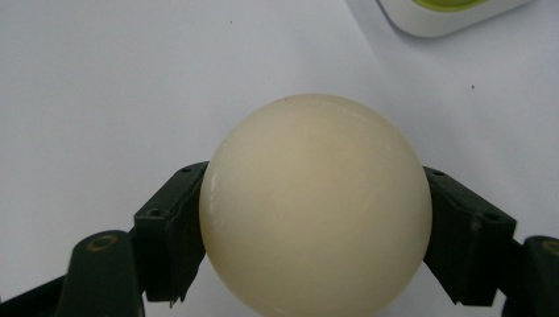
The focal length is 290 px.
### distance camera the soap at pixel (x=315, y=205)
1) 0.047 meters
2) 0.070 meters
2)

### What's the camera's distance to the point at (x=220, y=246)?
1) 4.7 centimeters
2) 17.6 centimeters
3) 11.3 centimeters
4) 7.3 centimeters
4)

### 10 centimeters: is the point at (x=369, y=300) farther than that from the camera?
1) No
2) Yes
1)

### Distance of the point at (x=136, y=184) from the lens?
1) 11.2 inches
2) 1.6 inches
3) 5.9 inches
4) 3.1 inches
3)

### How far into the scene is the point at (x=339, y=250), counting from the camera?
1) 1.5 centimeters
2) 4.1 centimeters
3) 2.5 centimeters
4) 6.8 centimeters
4)

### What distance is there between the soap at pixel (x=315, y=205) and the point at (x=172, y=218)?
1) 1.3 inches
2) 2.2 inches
1)

